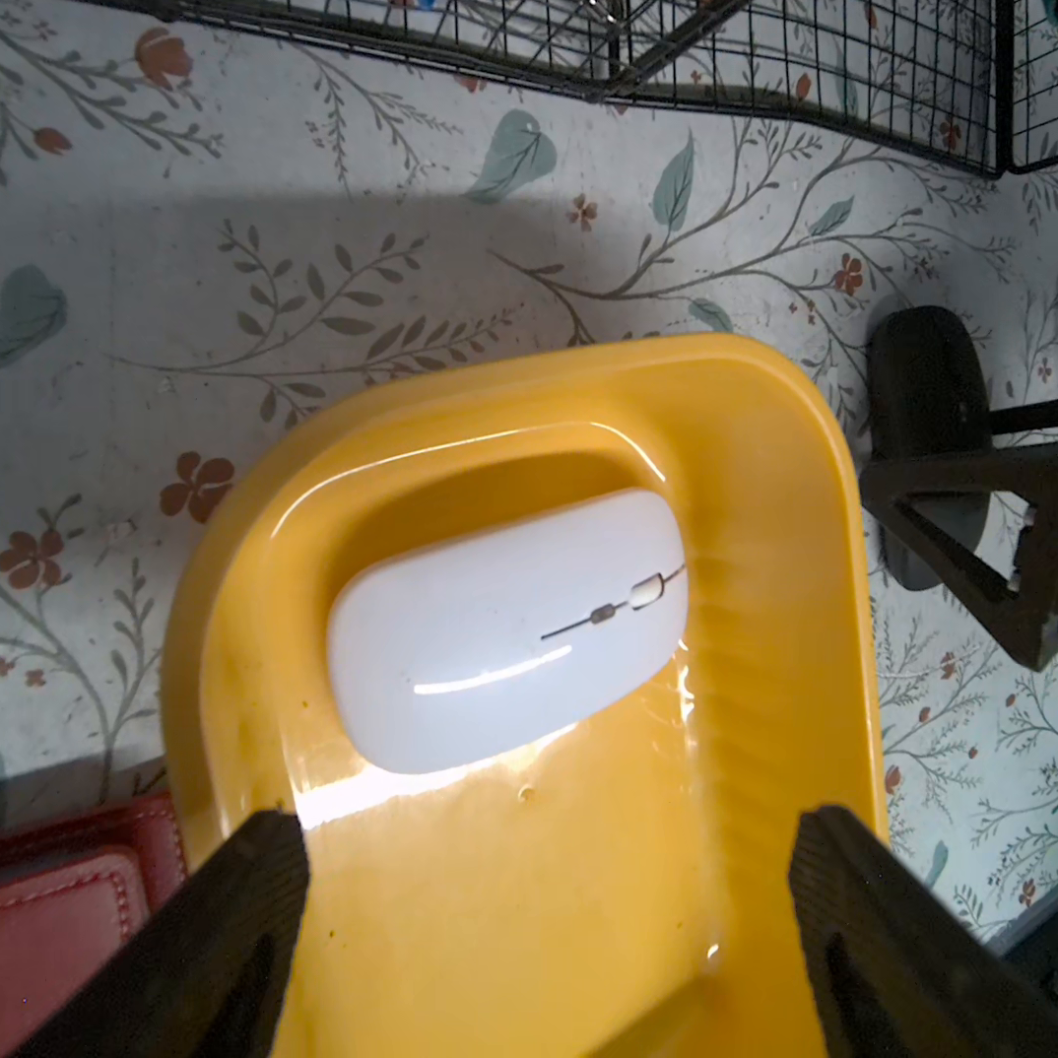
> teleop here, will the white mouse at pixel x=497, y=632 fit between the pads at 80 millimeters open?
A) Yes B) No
A)
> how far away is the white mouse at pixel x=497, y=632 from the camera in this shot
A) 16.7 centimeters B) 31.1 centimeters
A)
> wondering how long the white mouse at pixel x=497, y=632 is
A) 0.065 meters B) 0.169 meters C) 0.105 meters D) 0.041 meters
C)
